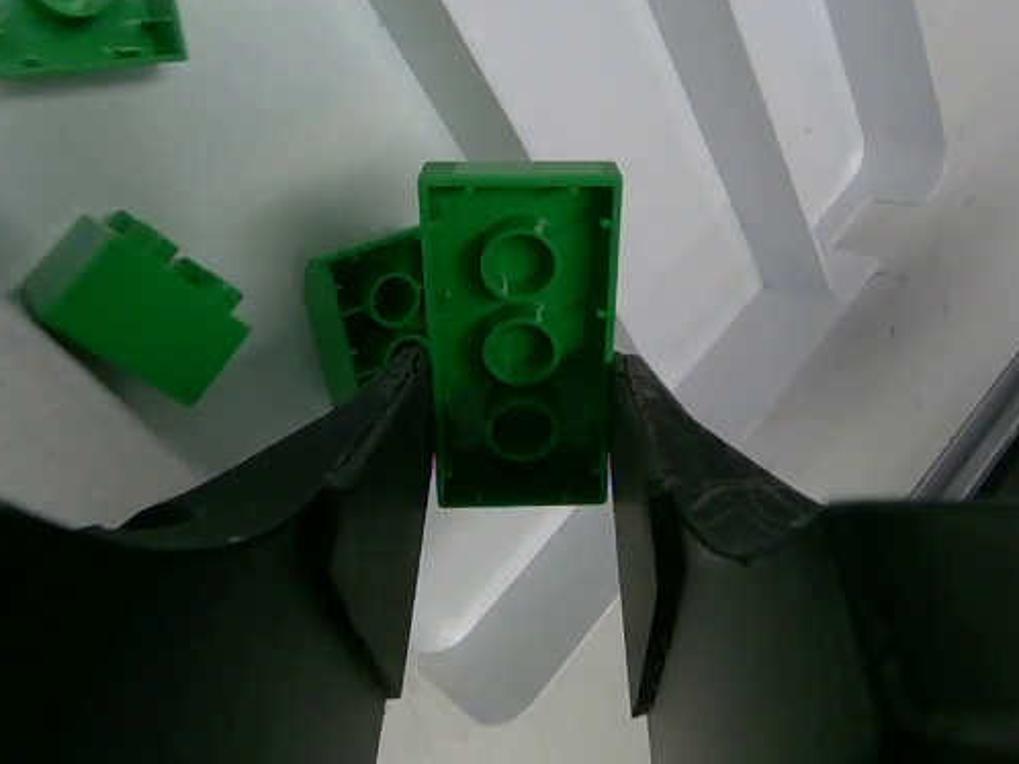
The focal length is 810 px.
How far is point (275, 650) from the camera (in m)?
0.06
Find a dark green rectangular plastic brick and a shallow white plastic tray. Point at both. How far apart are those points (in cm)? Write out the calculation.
Dark green rectangular plastic brick: pixel (518, 273), depth ≈ 13.4 cm
Shallow white plastic tray: pixel (700, 68), depth ≈ 25.5 cm
Difference in the image plane ≈ 8.5 cm
Depth difference = 25.5 − 13.4 = 12.1 cm
Straight-line distance = √(difference in the image plane² + depth difference²) = √(8.5² + 12.1²) = 14.8 cm
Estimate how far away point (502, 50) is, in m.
0.22
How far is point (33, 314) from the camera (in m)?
0.14
